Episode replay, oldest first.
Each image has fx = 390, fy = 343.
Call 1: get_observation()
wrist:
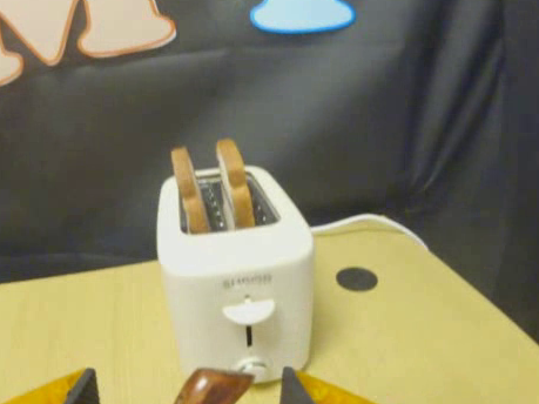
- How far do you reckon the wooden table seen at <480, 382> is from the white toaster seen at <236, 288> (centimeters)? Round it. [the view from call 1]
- 29 centimeters.
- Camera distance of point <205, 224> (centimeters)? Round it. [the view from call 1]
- 34 centimeters.
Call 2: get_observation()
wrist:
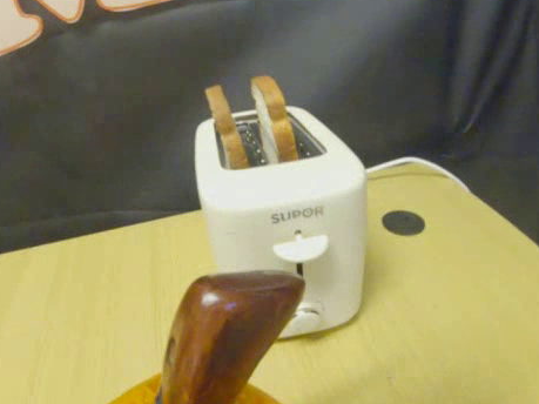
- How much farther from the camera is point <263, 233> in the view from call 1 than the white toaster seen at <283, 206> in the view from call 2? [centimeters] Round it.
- 4 centimeters.
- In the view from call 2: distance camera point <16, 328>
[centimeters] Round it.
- 35 centimeters.
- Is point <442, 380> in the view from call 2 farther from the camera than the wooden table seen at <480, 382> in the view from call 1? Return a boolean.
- False
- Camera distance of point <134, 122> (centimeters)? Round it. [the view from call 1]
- 56 centimeters.
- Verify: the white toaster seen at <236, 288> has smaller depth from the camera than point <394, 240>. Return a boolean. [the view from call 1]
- True
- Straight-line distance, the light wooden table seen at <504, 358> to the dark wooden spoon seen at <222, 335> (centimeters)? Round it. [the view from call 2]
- 32 centimeters.
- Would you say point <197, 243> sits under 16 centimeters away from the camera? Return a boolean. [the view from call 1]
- False
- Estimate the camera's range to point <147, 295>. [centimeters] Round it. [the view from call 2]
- 40 centimeters.
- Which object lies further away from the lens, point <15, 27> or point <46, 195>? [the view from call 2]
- Point <46, 195>.
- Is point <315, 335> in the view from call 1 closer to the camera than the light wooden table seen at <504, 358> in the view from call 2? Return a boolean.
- False
